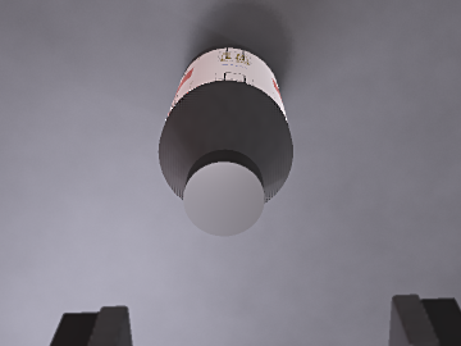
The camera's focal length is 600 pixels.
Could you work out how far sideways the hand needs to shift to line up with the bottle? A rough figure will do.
1 centimeter left
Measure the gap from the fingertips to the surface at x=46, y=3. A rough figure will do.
28 centimeters
